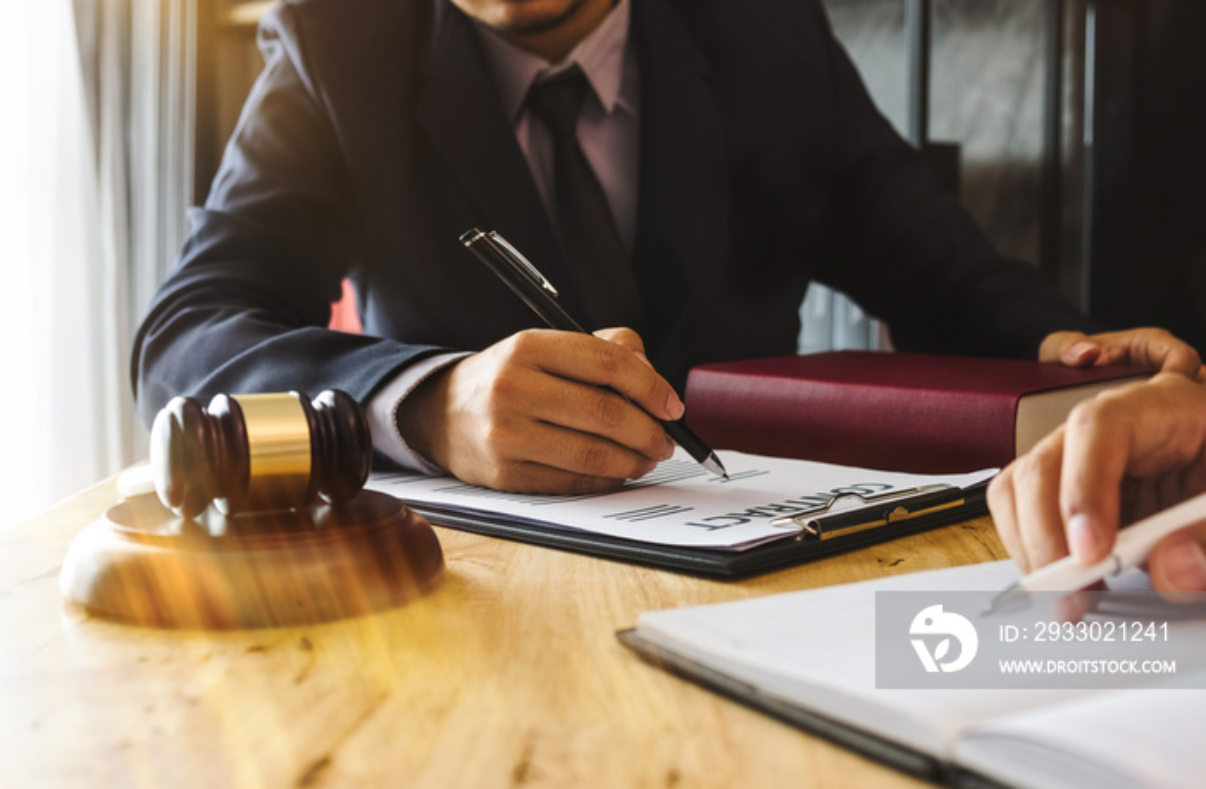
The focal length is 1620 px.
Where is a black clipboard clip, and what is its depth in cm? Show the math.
Pixel: (870, 510)
Edge pixels: (770, 524), (963, 493)
Size in pixels = √((963 - 770)² + (524 - 493)²) = 195 px
Real size ≈ 7.7 cm
Depth = focal length × real size / size in pixels = 1620 × 7.7 / 195 = 64.0 cm
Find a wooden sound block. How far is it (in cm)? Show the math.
Pixel: (250, 564)
Edge pixels: (64, 571), (443, 557)
Size in pixels = √((443 - 64)² + (571 - 557)²) = 379 px
Real size ≈ 12.9 cm
Depth = focal length × real size / size in pixels = 1620 × 12.9 / 379 = 55.1 cm
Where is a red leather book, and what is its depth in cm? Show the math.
Pixel: (889, 407)
Edge pixels: (690, 410), (1148, 372)
Size in pixels = √((1148 - 690)² + (410 - 372)²) = 460 px
Real size ≈ 22.2 cm
Depth = focal length × real size / size in pixels = 1620 × 22.2 / 460 = 78.2 cm
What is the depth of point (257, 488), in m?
0.571
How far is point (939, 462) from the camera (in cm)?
74.7
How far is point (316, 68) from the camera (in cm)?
103.7
